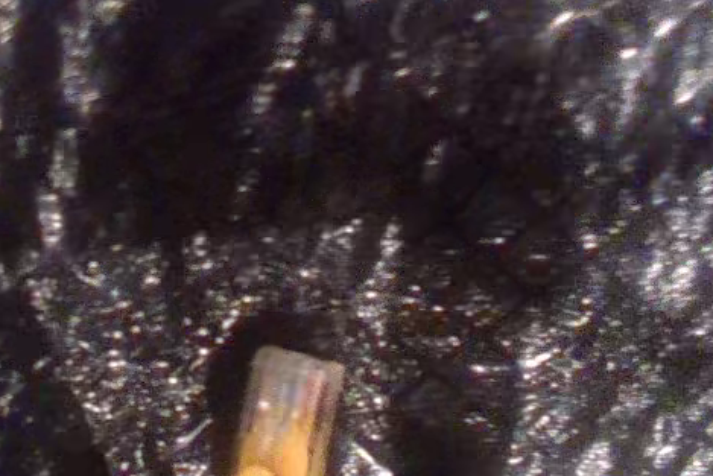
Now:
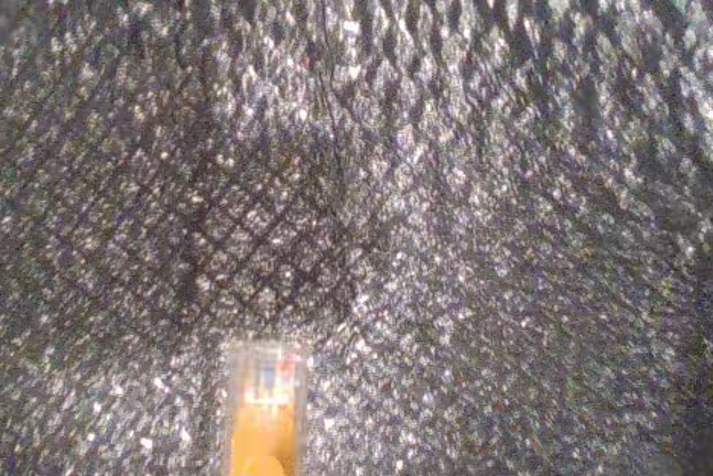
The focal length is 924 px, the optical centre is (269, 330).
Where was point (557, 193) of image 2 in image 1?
out of view
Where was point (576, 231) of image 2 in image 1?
out of view
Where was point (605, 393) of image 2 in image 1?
out of view
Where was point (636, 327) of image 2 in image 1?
out of view
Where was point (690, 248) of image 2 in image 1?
out of view
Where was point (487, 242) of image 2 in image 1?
out of view
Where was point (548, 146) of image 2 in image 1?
out of view
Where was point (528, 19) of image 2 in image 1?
out of view
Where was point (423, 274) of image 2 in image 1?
out of view
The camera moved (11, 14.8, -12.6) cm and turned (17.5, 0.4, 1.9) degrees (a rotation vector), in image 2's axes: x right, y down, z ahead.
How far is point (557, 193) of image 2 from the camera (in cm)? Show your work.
In image 1: out of view, so can't triangulate
Depth ≈ 28.5 cm
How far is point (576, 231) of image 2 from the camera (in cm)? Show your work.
In image 1: out of view, so can't triangulate
Depth ≈ 28.9 cm
